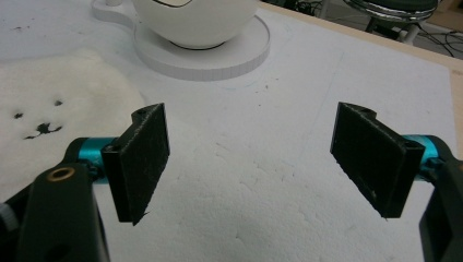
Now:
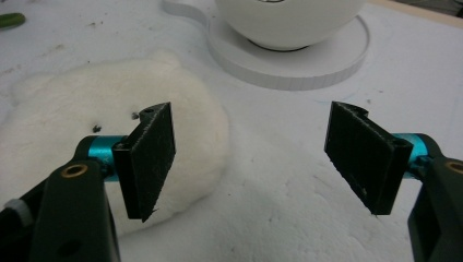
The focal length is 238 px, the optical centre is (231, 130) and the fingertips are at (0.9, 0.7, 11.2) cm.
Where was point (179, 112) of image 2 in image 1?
[99, 99]
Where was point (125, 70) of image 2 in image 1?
[47, 64]
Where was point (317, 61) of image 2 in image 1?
[227, 56]
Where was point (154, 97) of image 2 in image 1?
[76, 87]
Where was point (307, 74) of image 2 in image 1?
[217, 67]
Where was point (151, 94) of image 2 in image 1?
[73, 84]
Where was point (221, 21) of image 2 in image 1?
[145, 25]
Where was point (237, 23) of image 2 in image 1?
[156, 26]
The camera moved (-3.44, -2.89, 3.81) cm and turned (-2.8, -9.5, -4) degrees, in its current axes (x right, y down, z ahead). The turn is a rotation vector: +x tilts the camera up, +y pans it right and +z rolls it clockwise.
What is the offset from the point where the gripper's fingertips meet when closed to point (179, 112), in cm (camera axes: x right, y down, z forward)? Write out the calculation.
Same point in image 1: (99, 99)
Lens distortion: small
Corrected for the turn = (99, 99) rotated by (2.8, 9.5, 4) degrees = (148, 82)
Parallax in x = 148 - 179 = -31 px
Pixels from centre = 148 - 231 = -83 px
Depth = (focal length × move right - pixels from centre × move ahead) / parallax = (238 × (-3.44) - (-83) × 3.81) / (-31) = (-818.72 - (-316.23)) / (-31) = -502.49 / (-31) = 16.2 cm
Right of the camera = (x - centre x) × depth / focal length = (179 - 231) × 16.2 / 238 = -3.5 cm
Down from the camera = (y - centre y) × depth / focal length = (112 - 130) × 16.2 / 238 = -1.2 cm
Offset = (right, down, depth) - fingertips = (-3.5, -1.2, 16.2) - (0.9, 0.7, 11.2) = (-4.4, -1.9, 5.0) cm
Is that point where the fingertips would close? no
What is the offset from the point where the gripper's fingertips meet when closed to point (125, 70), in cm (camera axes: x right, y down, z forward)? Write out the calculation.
Same point in image 1: (47, 64)
Lens distortion: small
Corrected for the turn = (47, 64) rotated by (2.8, 9.5, 4) degrees = (106, 48)
Parallax in y = 48 - 70 = -22 px
Pixels from centre = 48 - 130 = -82 px
Depth = (focal length × move down - pixels from centre × move ahead) / parallax = (238 × (-2.89) - (-82) × 3.81) / (-22) = (-687.82 - (-312.42)) / (-22) = -375.4 / (-22) = 17.1 cm
Right of the camera = (x - centre x) × depth / focal length = (125 - 231) × 17.1 / 238 = -7.6 cm
Down from the camera = (y - centre y) × depth / focal length = (70 - 130) × 17.1 / 238 = -4.3 cm
Offset = (right, down, depth) - fingertips = (-7.6, -4.3, 17.1) - (0.9, 0.7, 11.2) = (-8.5, -5.0, 5.9) cm
Is that point where the fingertips would close? no
